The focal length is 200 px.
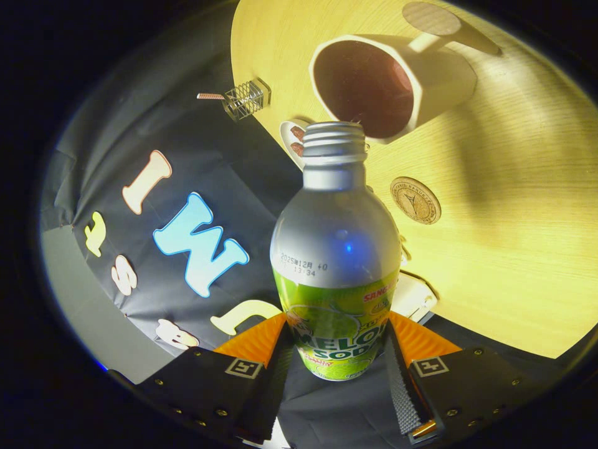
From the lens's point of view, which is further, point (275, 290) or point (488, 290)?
point (275, 290)

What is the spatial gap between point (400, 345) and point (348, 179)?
0.100 m

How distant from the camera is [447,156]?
0.180m

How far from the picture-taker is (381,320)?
9.1 cm

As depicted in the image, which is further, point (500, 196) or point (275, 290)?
point (275, 290)

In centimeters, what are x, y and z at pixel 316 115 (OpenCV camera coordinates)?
(2.2, -23.7, 33.4)

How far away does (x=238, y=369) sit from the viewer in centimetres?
6.4

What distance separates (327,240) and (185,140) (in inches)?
33.73

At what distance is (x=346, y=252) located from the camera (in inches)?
2.83

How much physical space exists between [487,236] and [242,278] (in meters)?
0.730

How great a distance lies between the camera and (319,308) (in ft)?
0.267

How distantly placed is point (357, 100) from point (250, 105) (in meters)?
0.436

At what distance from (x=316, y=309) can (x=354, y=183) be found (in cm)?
6.4

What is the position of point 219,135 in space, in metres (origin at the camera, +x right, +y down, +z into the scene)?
(-0.322, -0.385, 0.675)

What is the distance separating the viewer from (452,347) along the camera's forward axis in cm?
6.4

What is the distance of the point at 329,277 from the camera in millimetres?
73

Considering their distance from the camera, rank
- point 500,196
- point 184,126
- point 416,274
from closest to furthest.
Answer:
point 500,196 < point 416,274 < point 184,126

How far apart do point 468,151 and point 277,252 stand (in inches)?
8.69

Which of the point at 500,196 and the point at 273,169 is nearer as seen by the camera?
the point at 500,196

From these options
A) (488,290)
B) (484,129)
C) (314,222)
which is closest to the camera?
(314,222)

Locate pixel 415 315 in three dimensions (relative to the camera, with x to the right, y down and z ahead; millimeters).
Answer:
(271, 257, 389)

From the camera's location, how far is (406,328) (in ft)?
0.314

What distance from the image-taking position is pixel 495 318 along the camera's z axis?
25.5cm
